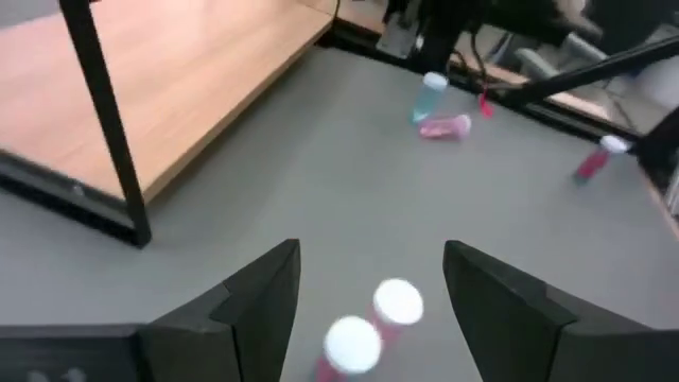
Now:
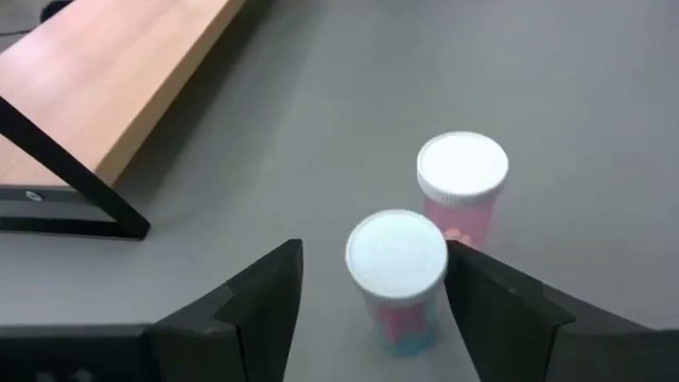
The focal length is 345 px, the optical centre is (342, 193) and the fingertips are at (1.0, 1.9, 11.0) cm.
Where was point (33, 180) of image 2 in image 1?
[85, 178]
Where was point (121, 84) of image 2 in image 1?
[171, 112]
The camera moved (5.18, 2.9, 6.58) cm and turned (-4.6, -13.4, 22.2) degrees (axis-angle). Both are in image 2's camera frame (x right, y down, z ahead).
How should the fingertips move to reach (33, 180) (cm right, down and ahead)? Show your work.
In image 1: (85, 178)
Lens distortion: small
With the camera's turn undone = (85, 178) rotated by (4.6, 13.4, -22.2) degrees = (199, 226)
Parallax in x = 199 − 33 = 166 px
Pixels from centre = 199 − 342 = -143 px
Depth = (focal length × move right − pixels from centre × move ahead) ÷ parallax = (345 × 5.18 − (-143) × 6.58) ÷ 166 = (1787.1 − (-940.94)) ÷ 166 = 2728.04 ÷ 166 = 16.4 cm
Right of the camera ≈ -14.9 cm
Down from the camera ≈ -0.6 cm
Offset = (right, down, depth) − fingertips = (-14.9, -0.6, 16.4) − (1.0, 1.9, 11.0) = (-15.9, -2.5, 5.4) cm
Is that point where the fingertips would close? no
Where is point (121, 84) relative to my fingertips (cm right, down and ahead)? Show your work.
In image 1: (171, 112)
Lens distortion: small
With the camera's turn undone = (171, 112) rotated by (4.6, 13.4, -22.2) degrees = (238, 143)
Parallax in x = 238 − 121 = 117 px
Pixels from centre = 238 − 342 = -104 px
Depth = (focal length × move right − pixels from centre × move ahead) ÷ parallax = (345 × 5.18 − (-104) × 6.58) ÷ 117 = (1787.1 − (-684.32)) ÷ 117 = 2471.42 ÷ 117 = 21.1 cm
Right of the camera ≈ -13.7 cm
Down from the camera ≈ -6.8 cm
Offset = (right, down, depth) − fingertips = (-13.7, -6.8, 21.1) − (1.0, 1.9, 11.0) = (-14.7, -8.7, 10.1) cm
Is that point where the fingertips would close? no
